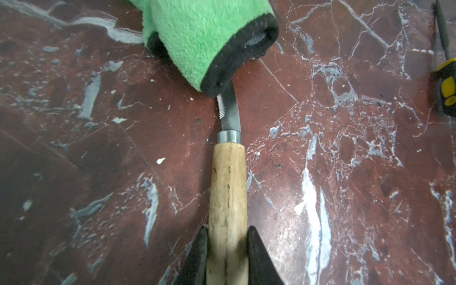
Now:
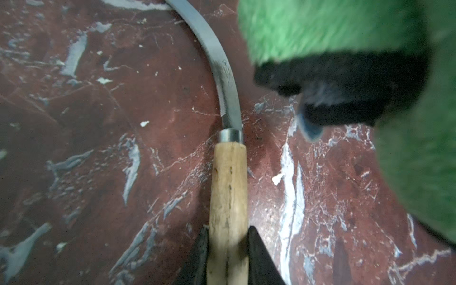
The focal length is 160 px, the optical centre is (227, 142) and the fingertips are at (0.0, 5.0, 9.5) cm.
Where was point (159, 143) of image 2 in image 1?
[176, 179]
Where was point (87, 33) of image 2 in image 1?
[101, 73]
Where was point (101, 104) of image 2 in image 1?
[118, 144]
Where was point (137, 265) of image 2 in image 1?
out of view
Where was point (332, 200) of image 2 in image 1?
[360, 227]
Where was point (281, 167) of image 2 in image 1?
[303, 194]
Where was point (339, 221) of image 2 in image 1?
[371, 250]
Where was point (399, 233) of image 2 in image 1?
[438, 259]
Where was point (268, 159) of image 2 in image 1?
[288, 187]
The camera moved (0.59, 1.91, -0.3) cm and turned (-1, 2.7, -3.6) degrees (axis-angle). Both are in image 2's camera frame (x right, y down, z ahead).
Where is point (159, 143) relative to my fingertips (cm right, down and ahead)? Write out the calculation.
In image 1: (176, 179)
Lens distortion: small
Corrected for the turn = (176, 179) rotated by (1, -2.7, 3.6) degrees = (166, 173)
Parallax in y = 173 - 143 = 30 px
Pixels from centre = 173 - 142 = 31 px
Depth = (focal length × move down - pixels from centre × move ahead) / parallax = (160 × 1.91 - 31 × (-0.3)) / 30 = (305.6 - (-9.3)) / 30 = 314.9 / 30 = 10.5 cm
Right of the camera = (x - centre x) × depth / focal length = (159 - 227) × 10.5 / 160 = -4.5 cm
Down from the camera = (y - centre y) × depth / focal length = (143 - 142) × 10.5 / 160 = 0.1 cm
Offset = (right, down, depth) - fingertips = (-4.5, 0.1, 10.5) - (0.0, 5.0, 9.5) = (-4.5, -4.9, 1.0) cm
Between the fingers? no
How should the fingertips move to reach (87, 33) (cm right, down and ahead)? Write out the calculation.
In image 1: (101, 73)
Lens distortion: small
Corrected for the turn = (101, 73) rotated by (1, -2.7, 3.6) degrees = (92, 58)
Parallax in y = 58 - 33 = 25 px
Pixels from centre = 58 - 142 = -84 px
Depth = (focal length × move down - pixels from centre × move ahead) / parallax = (160 × 1.91 - (-84) × (-0.3)) / 25 = (305.6 - 25.2) / 25 = 280.4 / 25 = 11.2 cm
Right of the camera ≈ -9.8 cm
Down from the camera ≈ -7.2 cm
Offset = (right, down, depth) - fingertips = (-9.8, -7.2, 11.2) - (0.0, 5.0, 9.5) = (-9.8, -12.2, 1.7) cm
Between the fingers? no
